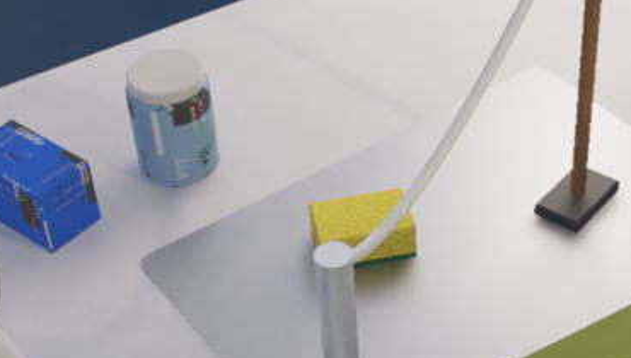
> Depth estimate for the box @ 31,184, please. [m]
1.38 m
> Depth estimate for pixel 169,161, please. [m]
1.45 m
> Depth estimate for pixel 379,150, please. [m]
1.51 m
> Depth estimate for pixel 331,80, please. [m]
1.61 m
> Depth estimate for the jar @ 173,118, please. [m]
1.42 m
> Depth estimate for pixel 77,118, please. [m]
1.59 m
> 3 m — is the sponge @ 360,220 closer than that to the camera?
yep
